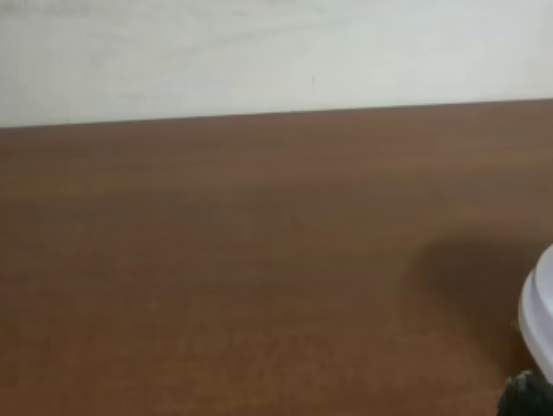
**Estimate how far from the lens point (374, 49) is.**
The camera is 0.613 meters from point (374, 49).

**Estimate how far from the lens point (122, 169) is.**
The camera is 0.521 meters from point (122, 169).

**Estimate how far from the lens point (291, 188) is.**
The camera is 0.496 meters from point (291, 188).

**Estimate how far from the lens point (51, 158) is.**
The camera is 0.537 meters from point (51, 158).

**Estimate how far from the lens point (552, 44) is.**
The camera is 0.637 meters from point (552, 44).

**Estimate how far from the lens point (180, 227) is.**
The camera is 0.442 meters from point (180, 227).

